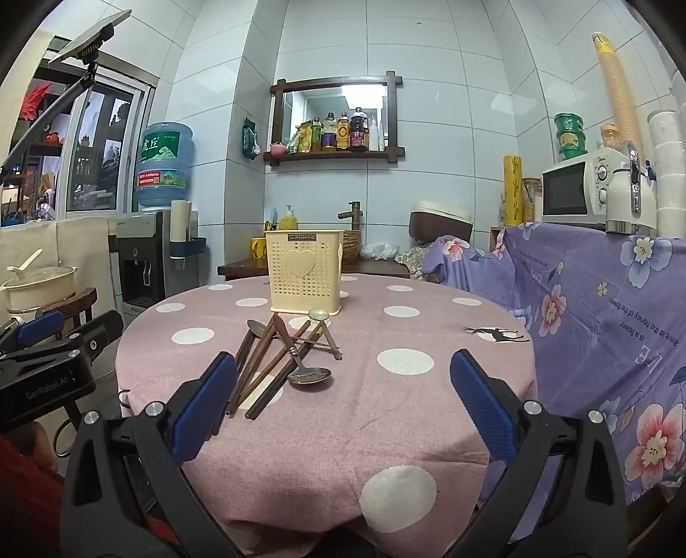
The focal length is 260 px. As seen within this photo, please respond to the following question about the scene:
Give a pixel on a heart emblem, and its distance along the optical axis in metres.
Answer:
(301, 261), 0.465 metres

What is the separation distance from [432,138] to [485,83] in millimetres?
575

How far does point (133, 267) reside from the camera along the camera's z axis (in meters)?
0.900

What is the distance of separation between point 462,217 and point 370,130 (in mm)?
638

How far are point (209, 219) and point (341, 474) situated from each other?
1190 millimetres

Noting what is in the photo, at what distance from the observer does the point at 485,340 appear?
353 mm

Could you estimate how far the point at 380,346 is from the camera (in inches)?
13.87

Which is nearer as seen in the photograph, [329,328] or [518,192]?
[329,328]

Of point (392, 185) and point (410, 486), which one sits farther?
point (392, 185)

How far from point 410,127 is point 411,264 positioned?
770 millimetres

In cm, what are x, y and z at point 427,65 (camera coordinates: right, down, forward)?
(49.3, -125.6, 112.6)

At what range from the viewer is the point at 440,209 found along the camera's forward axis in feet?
3.600

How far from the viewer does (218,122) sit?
0.986 m

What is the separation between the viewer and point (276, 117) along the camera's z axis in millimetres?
1303

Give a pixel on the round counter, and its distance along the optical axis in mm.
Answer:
[428, 429], 186 mm

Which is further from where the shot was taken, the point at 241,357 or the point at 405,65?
the point at 405,65

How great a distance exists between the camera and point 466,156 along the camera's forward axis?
1214 millimetres

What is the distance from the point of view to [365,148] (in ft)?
3.924

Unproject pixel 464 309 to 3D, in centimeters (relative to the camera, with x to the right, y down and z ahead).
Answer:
(25.1, 6.7, 50.5)
